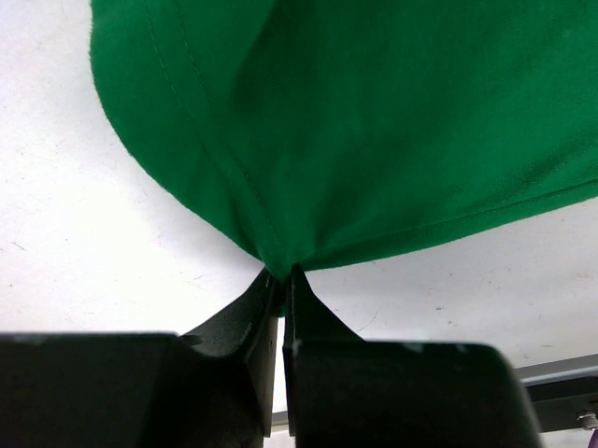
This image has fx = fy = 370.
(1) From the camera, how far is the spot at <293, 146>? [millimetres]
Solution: about 109 mm
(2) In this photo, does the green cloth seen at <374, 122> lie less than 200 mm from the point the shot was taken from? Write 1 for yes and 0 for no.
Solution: 1
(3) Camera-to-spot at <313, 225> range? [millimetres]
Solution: about 127 mm
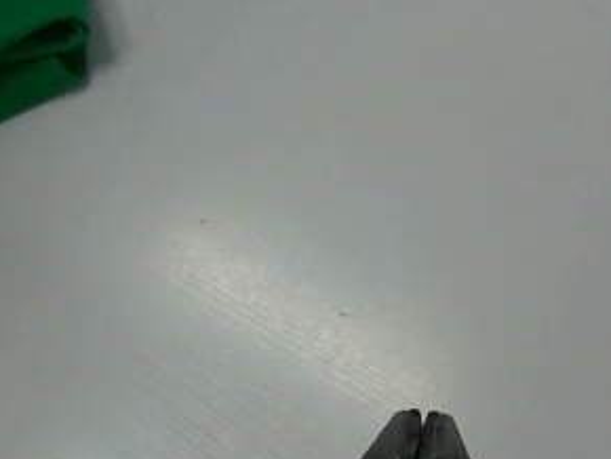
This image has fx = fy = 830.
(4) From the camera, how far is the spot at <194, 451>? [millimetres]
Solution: about 469 mm
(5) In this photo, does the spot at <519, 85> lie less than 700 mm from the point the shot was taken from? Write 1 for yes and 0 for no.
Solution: 1
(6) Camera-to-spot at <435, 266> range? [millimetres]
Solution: about 480 mm
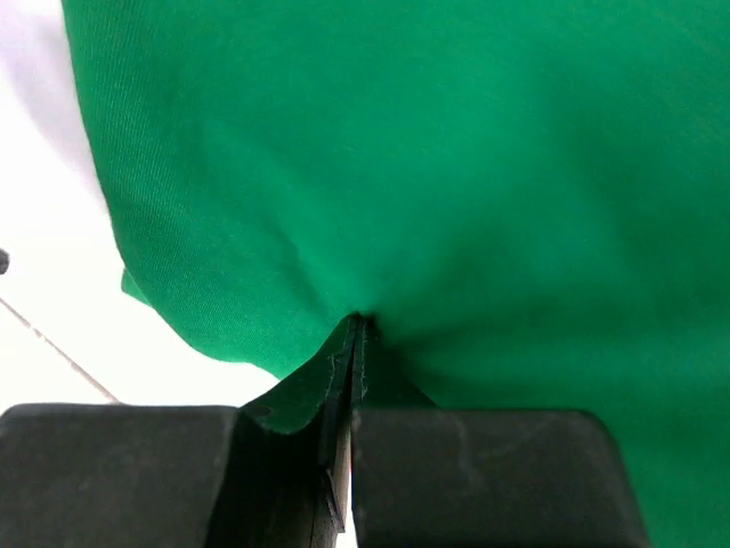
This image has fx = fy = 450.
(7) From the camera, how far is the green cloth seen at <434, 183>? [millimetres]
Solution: about 113 mm
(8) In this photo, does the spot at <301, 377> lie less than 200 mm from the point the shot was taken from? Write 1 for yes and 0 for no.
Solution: 1
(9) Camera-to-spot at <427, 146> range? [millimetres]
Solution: about 108 mm
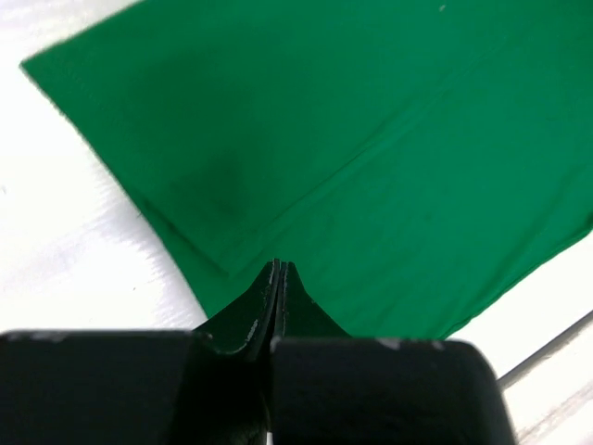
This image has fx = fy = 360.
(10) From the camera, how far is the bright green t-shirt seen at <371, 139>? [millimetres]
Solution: about 223 mm
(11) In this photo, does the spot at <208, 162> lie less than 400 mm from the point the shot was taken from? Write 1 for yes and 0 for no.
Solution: 1
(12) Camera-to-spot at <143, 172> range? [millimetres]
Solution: about 182 mm
